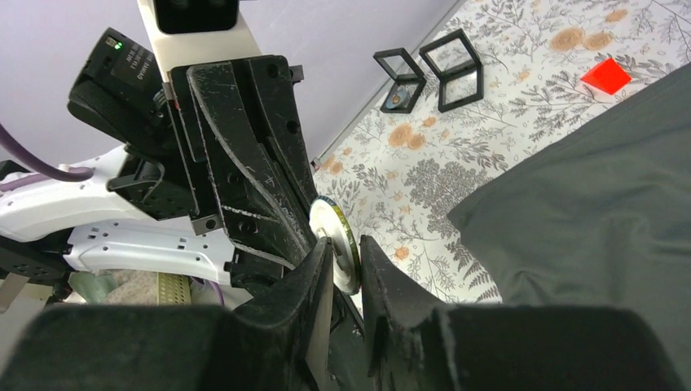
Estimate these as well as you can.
Find the depth of pixel <146, 239>. (Unit: cm)

44.0

Pixel <359, 156> and the red cube at pixel <605, 76>: distance? (Unit: cm)

37.1

Looking at this photo, what's the depth of pixel <349, 221>? (Unit: cm)

58.2

Less than 20 cm between the lens and the red cube at pixel <605, 76>? Answer yes or no.

No.

Identify the one closer to the camera: pixel <662, 226> or pixel <171, 240>.

pixel <662, 226>

What's the 3D distance pixel <224, 71> to pixel <609, 68>? (Unit: cm)

43.1

Give me the direct distance from pixel <662, 226> to pixel <146, 239>. (Unit: cm)

54.9

Give me the direct distance from pixel <171, 240> to pixel <349, 221>. (Unit: cm)

26.4

